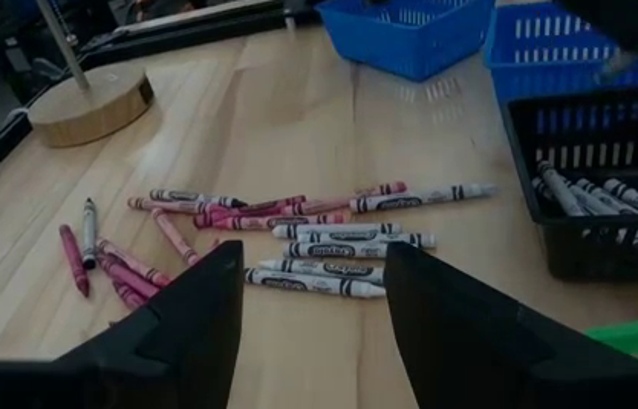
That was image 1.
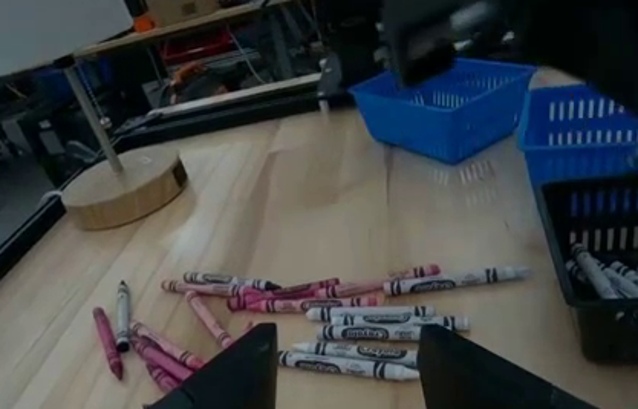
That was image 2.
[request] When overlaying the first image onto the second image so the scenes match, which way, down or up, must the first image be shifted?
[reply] Down.
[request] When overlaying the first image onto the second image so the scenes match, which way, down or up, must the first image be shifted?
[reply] Down.
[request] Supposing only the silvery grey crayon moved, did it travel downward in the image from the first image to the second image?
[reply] Yes.
